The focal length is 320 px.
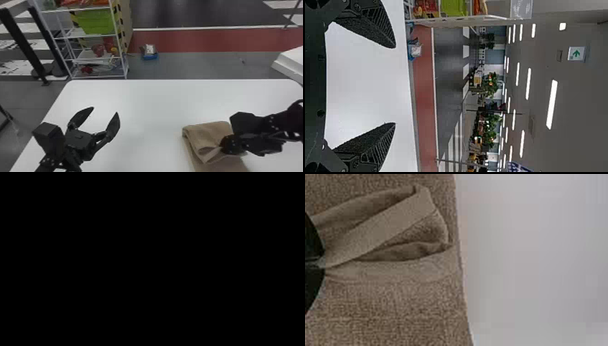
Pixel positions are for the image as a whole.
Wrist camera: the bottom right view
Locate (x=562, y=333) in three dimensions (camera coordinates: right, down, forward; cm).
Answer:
(10.6, 7.4, 33.0)

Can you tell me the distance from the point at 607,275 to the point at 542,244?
0.09 m

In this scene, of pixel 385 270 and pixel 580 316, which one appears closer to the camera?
pixel 385 270

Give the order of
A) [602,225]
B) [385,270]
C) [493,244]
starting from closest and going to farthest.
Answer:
[385,270] < [493,244] < [602,225]

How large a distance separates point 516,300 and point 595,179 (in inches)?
5.22

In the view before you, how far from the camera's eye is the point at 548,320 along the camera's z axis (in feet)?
1.05

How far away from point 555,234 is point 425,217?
0.447 feet

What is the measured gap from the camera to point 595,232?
318 millimetres

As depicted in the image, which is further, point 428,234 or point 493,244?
point 493,244

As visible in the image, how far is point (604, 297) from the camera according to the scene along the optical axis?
339mm

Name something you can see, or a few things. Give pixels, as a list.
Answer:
- towel [357,345]

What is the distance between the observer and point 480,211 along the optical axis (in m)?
0.27

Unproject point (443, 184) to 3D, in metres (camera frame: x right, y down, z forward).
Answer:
(-0.011, -0.057, 0.246)

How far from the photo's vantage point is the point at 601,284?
1.097ft

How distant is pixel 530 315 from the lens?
31.2cm

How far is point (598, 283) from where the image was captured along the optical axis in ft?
1.09

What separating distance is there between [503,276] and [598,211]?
0.367 ft

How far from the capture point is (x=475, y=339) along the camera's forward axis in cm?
29.6
